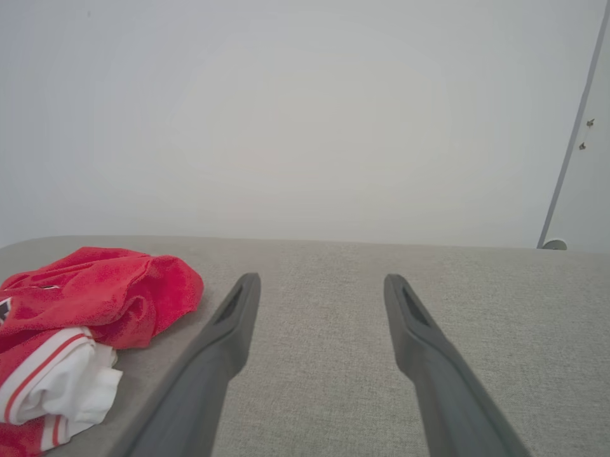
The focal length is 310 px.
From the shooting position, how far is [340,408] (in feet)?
0.715

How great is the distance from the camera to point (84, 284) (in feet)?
0.843

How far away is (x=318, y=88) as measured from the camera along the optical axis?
488 millimetres

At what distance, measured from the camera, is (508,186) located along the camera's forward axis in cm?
50.5

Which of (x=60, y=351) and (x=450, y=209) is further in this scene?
(x=450, y=209)

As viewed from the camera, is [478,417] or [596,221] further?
[596,221]

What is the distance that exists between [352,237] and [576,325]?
14.94 inches

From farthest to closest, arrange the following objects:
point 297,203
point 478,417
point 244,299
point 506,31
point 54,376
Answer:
point 297,203 > point 506,31 > point 54,376 > point 244,299 > point 478,417

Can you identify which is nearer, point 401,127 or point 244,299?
point 244,299

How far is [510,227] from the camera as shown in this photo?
53.7 cm

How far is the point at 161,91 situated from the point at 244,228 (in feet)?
0.922

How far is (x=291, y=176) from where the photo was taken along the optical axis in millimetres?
569

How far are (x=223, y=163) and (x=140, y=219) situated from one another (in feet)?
0.816

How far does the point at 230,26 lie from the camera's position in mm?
466

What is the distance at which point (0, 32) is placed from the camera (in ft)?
1.767

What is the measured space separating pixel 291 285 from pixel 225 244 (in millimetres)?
160

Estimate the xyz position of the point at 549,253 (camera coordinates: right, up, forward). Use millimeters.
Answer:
(303, -31, 375)

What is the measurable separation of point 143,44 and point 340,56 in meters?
0.314

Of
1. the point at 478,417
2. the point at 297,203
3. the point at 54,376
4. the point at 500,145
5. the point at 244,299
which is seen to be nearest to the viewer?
the point at 478,417

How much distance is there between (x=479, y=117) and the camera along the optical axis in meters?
0.465

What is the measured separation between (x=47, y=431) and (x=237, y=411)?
0.127m

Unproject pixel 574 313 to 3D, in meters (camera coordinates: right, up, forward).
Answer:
(0.249, -0.079, 0.276)

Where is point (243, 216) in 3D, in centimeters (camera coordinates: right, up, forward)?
(-12.2, 2.4, 63.0)
